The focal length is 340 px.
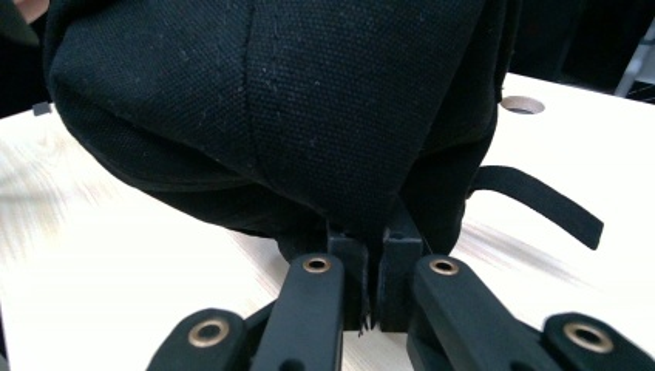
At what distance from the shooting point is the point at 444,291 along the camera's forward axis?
0.064 m

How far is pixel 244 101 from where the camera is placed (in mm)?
65

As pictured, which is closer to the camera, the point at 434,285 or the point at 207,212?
the point at 434,285

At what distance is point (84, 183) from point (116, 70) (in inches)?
13.13

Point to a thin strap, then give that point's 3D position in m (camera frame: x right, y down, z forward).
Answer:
[541, 203], at (0.129, 0.010, 0.199)

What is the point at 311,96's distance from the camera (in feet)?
0.212

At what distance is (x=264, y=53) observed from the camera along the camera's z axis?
0.064 meters

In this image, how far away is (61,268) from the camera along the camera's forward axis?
0.277m

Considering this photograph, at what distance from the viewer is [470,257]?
243 mm

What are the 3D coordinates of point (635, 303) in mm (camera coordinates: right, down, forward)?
(193, 73, 208)

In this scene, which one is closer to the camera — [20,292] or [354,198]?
[354,198]

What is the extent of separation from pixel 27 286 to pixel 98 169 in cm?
15.2

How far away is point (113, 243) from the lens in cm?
29.2

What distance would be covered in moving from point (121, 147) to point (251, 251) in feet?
0.563

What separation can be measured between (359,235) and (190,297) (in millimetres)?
207

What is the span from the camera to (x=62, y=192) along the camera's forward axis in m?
0.354

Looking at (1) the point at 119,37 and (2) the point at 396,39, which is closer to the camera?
(2) the point at 396,39

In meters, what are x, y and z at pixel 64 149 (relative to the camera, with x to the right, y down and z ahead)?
(-0.332, -0.047, 0.421)
